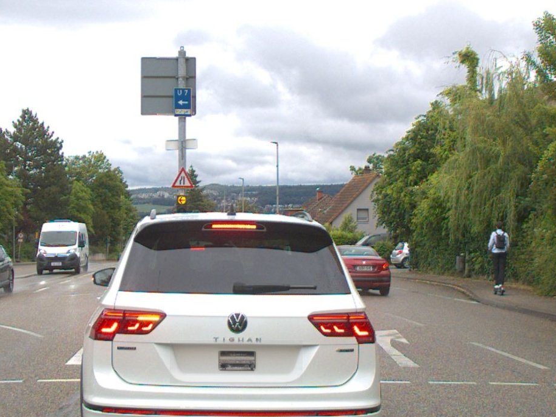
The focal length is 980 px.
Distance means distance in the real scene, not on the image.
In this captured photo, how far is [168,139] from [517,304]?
52.3ft

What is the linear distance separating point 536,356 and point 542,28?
1377cm

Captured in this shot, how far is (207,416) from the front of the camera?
17.1 feet

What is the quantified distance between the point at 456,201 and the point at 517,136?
12.5 ft

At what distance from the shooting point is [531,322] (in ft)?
64.0

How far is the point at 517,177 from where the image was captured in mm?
31924

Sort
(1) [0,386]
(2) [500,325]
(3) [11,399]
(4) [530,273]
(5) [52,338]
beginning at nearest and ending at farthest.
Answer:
(3) [11,399]
(1) [0,386]
(5) [52,338]
(2) [500,325]
(4) [530,273]

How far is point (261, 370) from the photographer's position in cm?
549

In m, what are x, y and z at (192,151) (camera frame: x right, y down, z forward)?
(-3.10, -1.95, 35.38)

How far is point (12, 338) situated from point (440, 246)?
3130 centimetres

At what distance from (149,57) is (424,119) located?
741 inches

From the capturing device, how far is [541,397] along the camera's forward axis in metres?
10.0

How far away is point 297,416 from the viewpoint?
17.5 feet

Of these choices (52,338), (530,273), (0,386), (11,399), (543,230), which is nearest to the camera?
(11,399)

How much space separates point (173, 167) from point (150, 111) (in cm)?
222

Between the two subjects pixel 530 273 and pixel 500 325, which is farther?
pixel 530 273

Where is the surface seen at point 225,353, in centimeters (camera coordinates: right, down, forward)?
(-29, 75, 532)

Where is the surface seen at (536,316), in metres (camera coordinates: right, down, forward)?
(5.44, 2.19, 21.07)

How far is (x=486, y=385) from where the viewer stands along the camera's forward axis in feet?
35.0

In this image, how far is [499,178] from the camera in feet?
110

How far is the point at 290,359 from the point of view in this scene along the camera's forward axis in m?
5.41

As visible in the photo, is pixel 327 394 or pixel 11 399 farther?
pixel 11 399

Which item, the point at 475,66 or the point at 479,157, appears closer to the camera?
the point at 479,157
